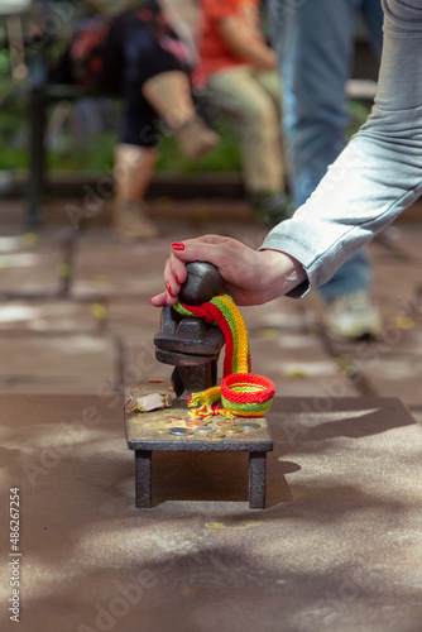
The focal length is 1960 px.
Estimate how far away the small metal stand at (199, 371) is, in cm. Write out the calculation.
Opposite edges: (190, 263), (262, 508)
Actual span ≈ 37.1 cm
Apparent span = √((262 - 190)² + (508 - 263)²) = 255 px
Depth = focal length × actual span / apparent span = 1960 × 37.1 / 255 = 285.2 cm
